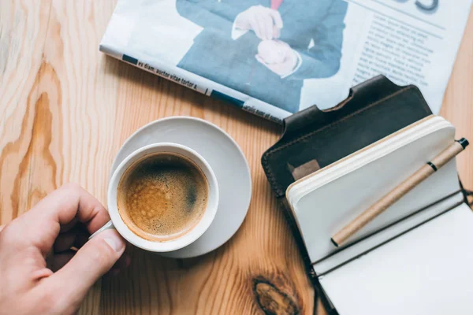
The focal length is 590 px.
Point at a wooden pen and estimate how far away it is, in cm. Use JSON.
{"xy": [400, 191], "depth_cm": 48.7}
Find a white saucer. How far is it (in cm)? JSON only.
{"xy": [217, 161], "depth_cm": 49.6}
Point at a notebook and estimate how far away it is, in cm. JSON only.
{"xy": [396, 236], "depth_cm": 49.9}
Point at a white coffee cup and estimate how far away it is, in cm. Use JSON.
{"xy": [170, 242], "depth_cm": 45.0}
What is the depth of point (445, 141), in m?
0.49
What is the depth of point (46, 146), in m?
0.51
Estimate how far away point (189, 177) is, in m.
0.49
